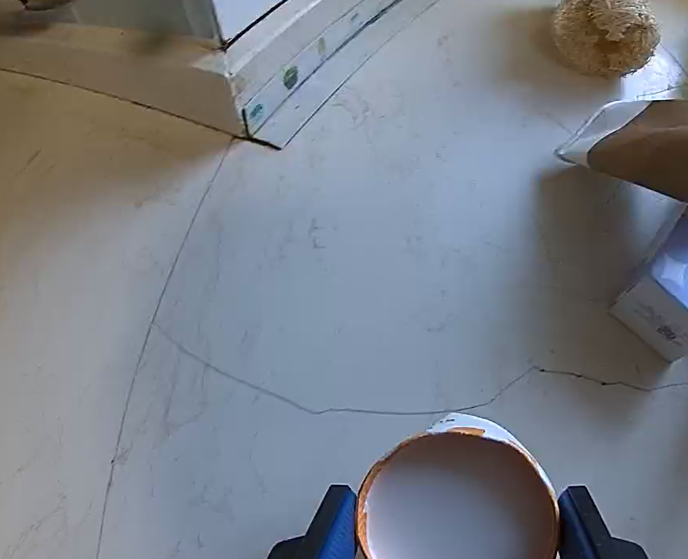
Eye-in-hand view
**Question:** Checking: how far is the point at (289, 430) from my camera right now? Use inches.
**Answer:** It's roughly 6.4 inches from the lens.

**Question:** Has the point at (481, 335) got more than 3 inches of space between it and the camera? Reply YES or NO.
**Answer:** YES

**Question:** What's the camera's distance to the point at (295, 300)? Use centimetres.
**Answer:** The point at (295, 300) sits about 18.2 centimetres away.

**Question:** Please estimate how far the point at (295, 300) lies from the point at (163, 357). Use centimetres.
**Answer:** 5.6 centimetres or so.

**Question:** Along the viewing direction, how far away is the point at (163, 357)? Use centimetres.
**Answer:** Looks like 17.8 centimetres.

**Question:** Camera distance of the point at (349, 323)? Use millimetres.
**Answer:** Its depth is about 177 millimetres.

